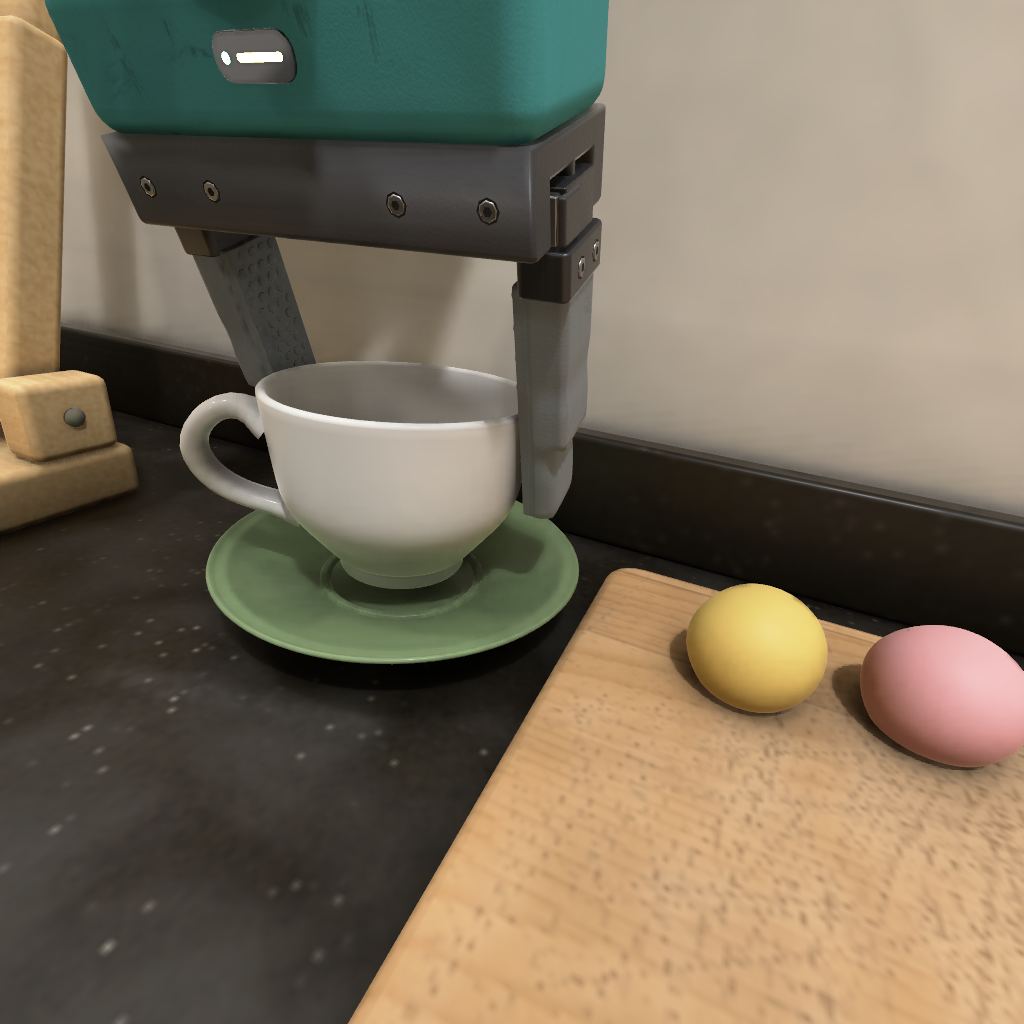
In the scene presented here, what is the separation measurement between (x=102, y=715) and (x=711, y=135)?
265 millimetres

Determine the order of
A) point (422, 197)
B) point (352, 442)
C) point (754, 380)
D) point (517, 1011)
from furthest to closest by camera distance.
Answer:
point (754, 380) > point (352, 442) > point (422, 197) > point (517, 1011)

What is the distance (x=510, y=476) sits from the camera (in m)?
0.169

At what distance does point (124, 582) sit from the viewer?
0.198m

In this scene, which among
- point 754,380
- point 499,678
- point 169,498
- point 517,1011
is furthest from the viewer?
point 169,498

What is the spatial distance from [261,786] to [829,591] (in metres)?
0.212

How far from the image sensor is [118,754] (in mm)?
134

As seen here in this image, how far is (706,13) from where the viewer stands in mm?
189

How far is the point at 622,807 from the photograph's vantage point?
117mm

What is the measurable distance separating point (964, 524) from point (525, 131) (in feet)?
0.659

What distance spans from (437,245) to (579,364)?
5.0 centimetres

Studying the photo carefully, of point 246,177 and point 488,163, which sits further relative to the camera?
point 246,177

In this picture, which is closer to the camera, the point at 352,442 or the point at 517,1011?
the point at 517,1011

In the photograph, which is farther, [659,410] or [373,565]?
[659,410]

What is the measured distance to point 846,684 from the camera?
0.160 m

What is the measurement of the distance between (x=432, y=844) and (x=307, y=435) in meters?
0.102

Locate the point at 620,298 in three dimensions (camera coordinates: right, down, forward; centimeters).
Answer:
(4.5, -8.9, 23.1)

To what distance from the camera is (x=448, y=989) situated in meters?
0.085

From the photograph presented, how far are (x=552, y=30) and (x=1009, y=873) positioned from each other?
0.586ft

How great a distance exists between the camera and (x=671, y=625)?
17.9cm

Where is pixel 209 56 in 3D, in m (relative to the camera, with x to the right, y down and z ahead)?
(-0.059, -0.088, 0.108)

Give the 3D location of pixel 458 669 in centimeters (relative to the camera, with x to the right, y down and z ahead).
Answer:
(-1.7, 4.9, 17.3)

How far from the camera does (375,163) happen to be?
0.360ft
